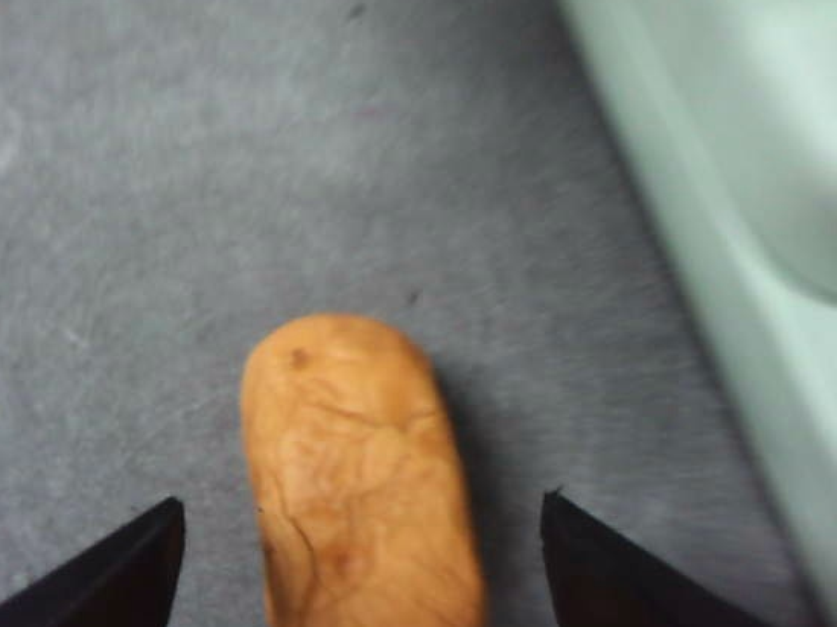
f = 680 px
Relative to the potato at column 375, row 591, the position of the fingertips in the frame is higher.
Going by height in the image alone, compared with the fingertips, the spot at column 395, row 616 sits lower.
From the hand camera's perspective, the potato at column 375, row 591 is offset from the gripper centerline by 0.02 m down.
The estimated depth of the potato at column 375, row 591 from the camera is 0.13 m.
